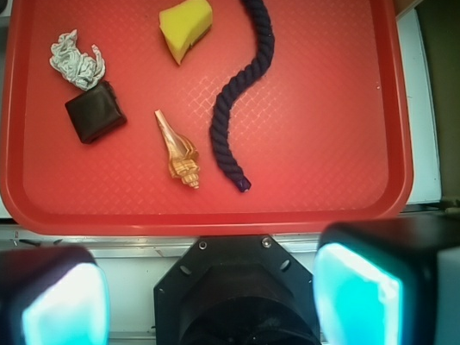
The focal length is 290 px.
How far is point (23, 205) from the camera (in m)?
0.266
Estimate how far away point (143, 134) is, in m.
0.283
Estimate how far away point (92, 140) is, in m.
0.272
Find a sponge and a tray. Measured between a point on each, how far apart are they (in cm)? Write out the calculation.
Sponge: pixel (185, 27), depth ≈ 26.8 cm
Tray: pixel (339, 188), depth ≈ 28.7 cm
Difference in the image plane ≈ 22.0 cm
Depth difference = 28.7 − 26.8 = 1.9 cm
Straight-line distance = √(difference in the image plane² + depth difference²) = √(22.0² + 1.9²) = 22.1 cm
